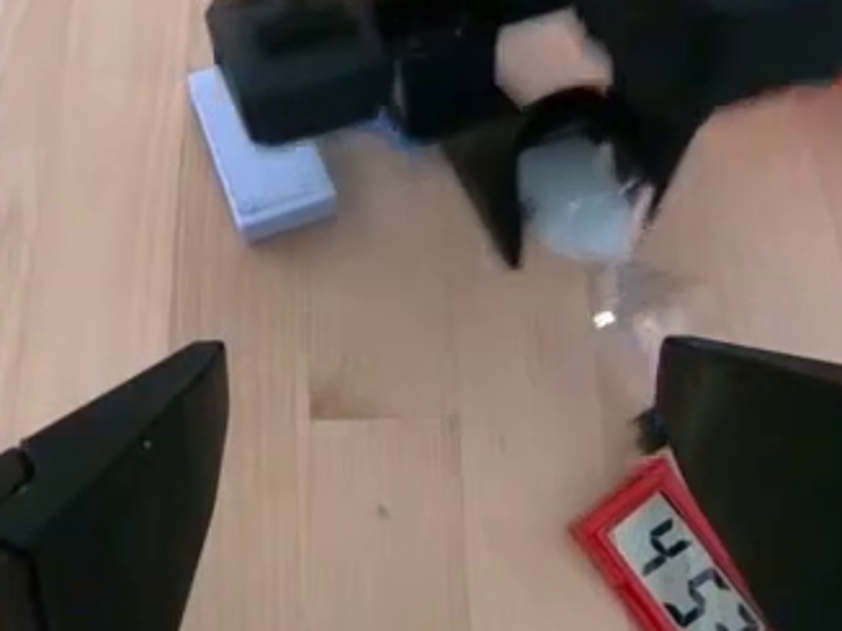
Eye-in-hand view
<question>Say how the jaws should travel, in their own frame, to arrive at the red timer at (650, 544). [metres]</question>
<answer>right: 0.071, down: 0.118 and forward: 0.105</answer>
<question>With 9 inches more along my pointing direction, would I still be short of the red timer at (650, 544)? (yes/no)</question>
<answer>no</answer>
